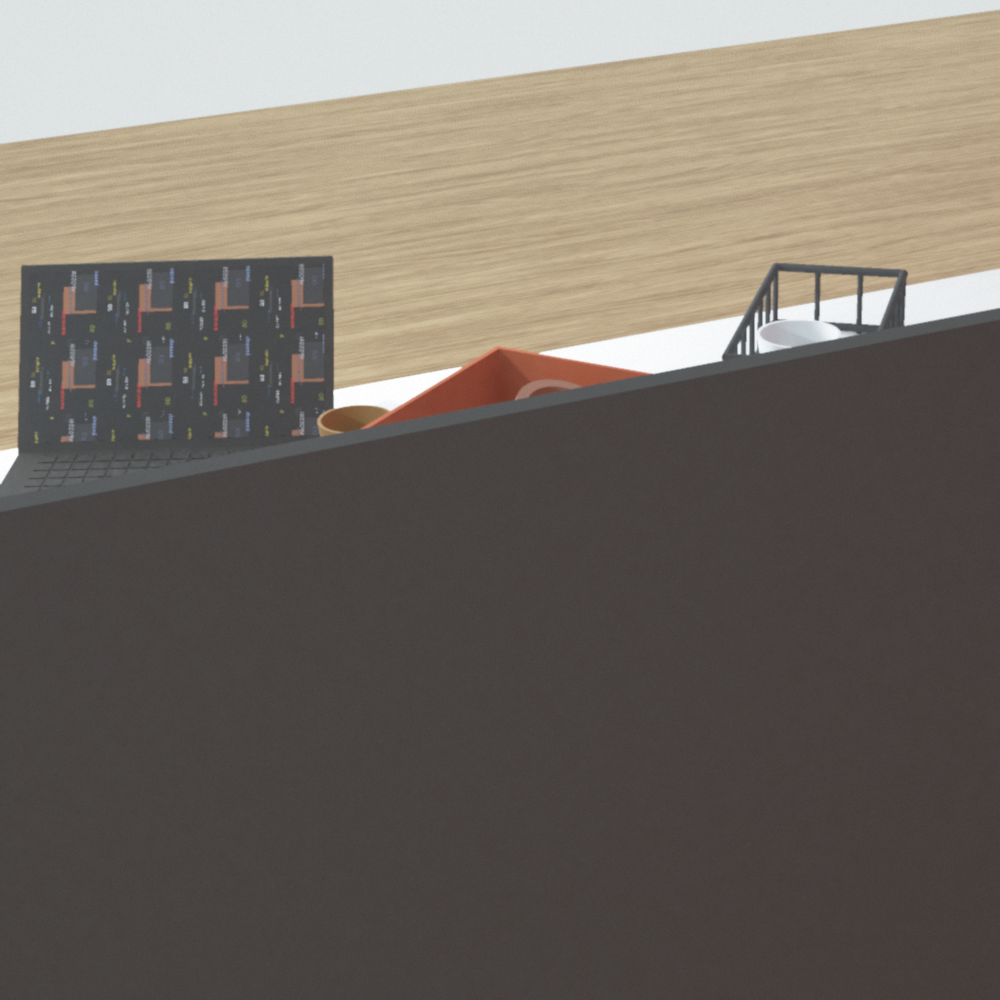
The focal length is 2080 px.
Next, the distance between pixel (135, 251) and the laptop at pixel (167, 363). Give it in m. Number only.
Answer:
3.11
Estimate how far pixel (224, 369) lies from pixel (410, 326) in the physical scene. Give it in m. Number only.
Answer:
2.47
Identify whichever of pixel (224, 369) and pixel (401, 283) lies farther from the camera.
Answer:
pixel (401, 283)
